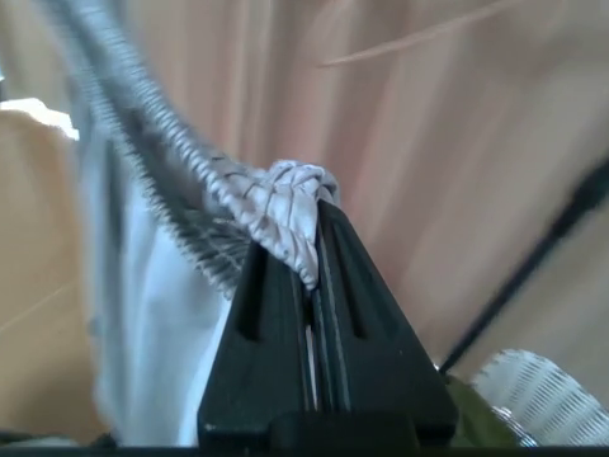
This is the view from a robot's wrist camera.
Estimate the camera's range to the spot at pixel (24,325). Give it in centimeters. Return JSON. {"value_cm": 96.7}
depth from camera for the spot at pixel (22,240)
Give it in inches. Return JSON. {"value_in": 44.6}
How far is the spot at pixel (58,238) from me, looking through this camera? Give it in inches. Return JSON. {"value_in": 45.7}
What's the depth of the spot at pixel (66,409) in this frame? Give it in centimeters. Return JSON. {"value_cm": 87.4}
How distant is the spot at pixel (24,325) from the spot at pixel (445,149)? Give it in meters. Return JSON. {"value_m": 1.049}
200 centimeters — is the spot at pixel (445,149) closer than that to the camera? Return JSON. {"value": true}
